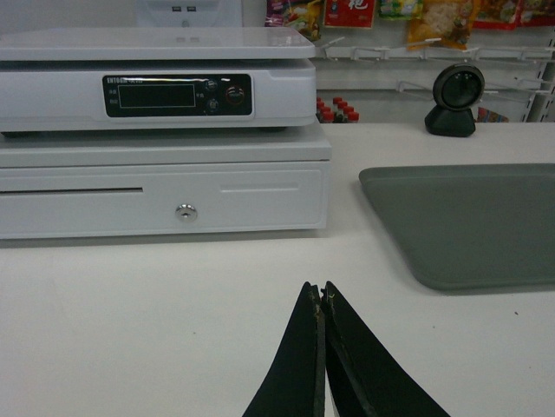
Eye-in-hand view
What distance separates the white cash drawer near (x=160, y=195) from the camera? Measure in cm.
36.7 cm
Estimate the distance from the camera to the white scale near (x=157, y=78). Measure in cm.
31.5 cm
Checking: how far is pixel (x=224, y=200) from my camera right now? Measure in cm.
37.5 cm
